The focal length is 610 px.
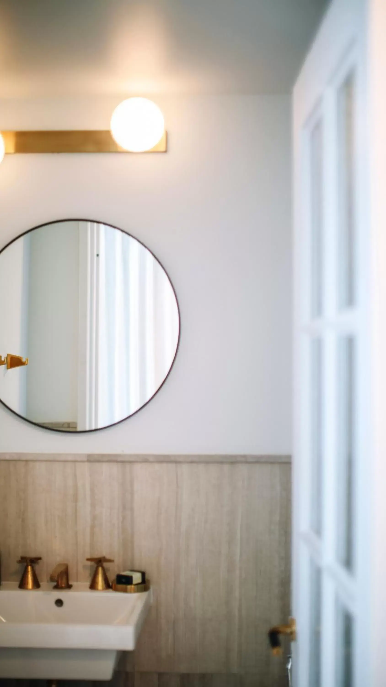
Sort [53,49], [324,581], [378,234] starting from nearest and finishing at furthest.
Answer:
[378,234]
[324,581]
[53,49]

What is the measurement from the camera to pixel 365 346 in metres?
0.94

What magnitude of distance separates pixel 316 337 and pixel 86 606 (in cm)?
136

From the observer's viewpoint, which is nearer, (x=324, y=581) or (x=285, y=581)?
(x=324, y=581)

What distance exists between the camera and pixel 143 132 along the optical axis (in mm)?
2062

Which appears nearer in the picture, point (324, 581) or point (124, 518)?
point (324, 581)

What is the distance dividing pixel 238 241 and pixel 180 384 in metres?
0.57

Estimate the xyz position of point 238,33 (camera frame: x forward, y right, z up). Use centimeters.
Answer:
(187, 14, 95)

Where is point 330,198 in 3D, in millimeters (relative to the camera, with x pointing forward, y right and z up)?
(1188, 269, 283)

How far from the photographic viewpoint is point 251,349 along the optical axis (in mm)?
2223

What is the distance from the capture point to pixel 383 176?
931 mm

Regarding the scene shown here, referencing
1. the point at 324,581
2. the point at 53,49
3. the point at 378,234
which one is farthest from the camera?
the point at 53,49

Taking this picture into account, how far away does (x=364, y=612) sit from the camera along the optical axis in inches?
37.0

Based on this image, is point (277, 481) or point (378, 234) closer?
point (378, 234)

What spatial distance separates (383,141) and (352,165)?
0.14m

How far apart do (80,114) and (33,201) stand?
374mm

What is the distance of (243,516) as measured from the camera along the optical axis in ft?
7.16

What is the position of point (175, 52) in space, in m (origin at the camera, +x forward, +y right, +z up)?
(1.98, -0.06, 0.94)

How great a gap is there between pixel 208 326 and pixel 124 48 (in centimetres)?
97

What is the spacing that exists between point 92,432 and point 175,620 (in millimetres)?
728

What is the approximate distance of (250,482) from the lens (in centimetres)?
219

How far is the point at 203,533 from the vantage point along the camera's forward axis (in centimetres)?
218

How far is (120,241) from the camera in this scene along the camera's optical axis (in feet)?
7.36
